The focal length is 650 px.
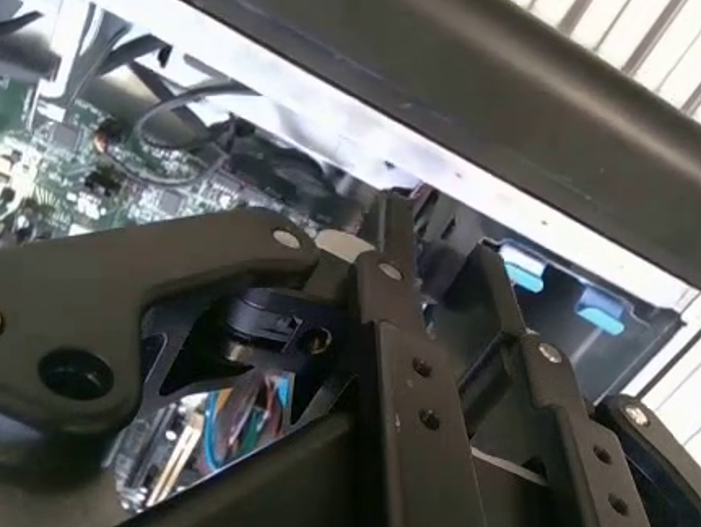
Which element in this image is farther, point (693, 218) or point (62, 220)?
point (62, 220)

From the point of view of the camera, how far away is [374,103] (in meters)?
0.166

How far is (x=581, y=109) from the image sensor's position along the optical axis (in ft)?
0.536

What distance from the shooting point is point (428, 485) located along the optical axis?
0.237ft

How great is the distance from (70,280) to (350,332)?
4.1 centimetres

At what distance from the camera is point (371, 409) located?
8.4cm

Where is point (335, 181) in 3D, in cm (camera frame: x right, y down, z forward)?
(-0.7, -4.3, 34.4)

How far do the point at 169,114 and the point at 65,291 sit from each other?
278mm

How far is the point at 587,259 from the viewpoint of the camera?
0.182m

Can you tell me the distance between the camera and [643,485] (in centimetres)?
10.3

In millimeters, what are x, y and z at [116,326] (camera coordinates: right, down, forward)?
(-27, 7, 78)

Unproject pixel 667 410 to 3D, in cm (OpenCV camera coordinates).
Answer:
(21.1, 9.8, 40.9)

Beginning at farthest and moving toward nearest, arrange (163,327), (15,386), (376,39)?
1. (376,39)
2. (163,327)
3. (15,386)

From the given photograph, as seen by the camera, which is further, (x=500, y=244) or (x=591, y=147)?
(x=500, y=244)

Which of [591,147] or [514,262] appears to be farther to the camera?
[514,262]

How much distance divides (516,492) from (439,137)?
0.343 feet

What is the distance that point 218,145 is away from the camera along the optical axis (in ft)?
1.094

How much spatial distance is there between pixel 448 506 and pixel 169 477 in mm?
410

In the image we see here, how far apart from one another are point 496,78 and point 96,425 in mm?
129

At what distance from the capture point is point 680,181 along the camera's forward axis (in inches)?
6.66

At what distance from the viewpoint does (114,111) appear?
34.1 centimetres

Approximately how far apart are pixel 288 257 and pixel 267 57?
77 millimetres

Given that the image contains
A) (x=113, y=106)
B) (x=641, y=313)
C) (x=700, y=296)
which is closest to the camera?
(x=700, y=296)
